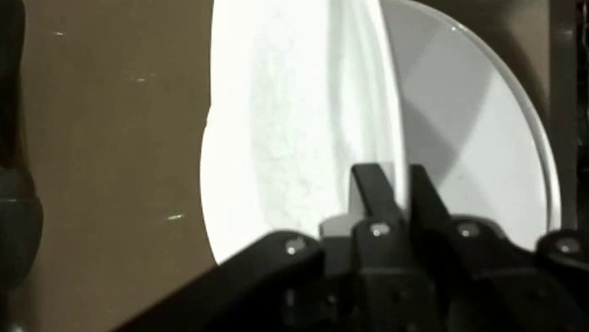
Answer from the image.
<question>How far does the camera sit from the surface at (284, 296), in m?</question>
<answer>About 0.114 m</answer>
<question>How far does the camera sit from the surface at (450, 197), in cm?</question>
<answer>About 26.7 cm</answer>
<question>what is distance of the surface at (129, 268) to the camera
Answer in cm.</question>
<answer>About 49.6 cm</answer>
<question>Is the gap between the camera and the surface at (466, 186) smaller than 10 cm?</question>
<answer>No</answer>
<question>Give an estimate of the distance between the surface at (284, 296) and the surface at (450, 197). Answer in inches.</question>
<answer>About 6.7 in</answer>
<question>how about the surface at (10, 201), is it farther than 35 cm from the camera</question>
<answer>Yes</answer>
